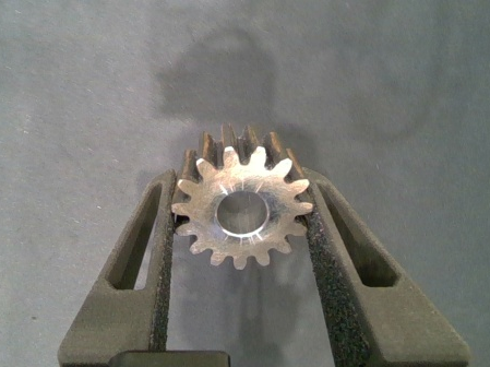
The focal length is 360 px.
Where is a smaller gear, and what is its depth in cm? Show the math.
Position in the image: (241, 208)
Edges: (176, 185), (309, 212)
Size in the image = sqrt((309 - 176)**2 + (212 - 185)**2) = 136 px
Actual size ~ 3.9 cm
Depth = focal length * actual size / size in the image = 360 * 3.9 / 136 = 10.3 cm
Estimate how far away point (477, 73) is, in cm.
18.2
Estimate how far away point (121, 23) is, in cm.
17.8
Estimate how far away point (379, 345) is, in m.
0.064
